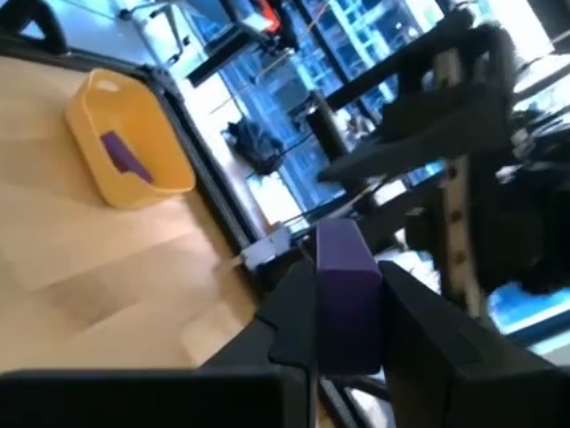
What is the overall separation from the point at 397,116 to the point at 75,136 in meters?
0.387

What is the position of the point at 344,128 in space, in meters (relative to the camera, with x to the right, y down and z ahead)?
(0.160, -0.228, 1.136)

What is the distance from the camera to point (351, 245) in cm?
11.6

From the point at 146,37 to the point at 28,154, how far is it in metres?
2.928

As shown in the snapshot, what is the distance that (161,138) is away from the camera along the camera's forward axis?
1.795 ft

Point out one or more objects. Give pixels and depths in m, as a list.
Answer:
- purple block [125,154]: 0.512 m

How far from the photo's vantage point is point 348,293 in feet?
0.297

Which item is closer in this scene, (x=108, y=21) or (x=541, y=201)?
(x=541, y=201)

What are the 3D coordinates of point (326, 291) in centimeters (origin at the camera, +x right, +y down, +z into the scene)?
(0.9, 1.6, 9.1)

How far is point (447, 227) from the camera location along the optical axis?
22.7cm

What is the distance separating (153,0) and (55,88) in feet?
9.529

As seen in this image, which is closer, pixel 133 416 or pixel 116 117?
pixel 133 416

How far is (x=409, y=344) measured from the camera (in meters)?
0.069

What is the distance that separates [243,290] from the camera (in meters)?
0.625

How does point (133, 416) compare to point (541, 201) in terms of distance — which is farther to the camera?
point (541, 201)

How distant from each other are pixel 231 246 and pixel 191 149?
162 mm

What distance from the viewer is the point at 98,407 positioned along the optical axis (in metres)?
0.036

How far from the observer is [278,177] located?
339.0cm
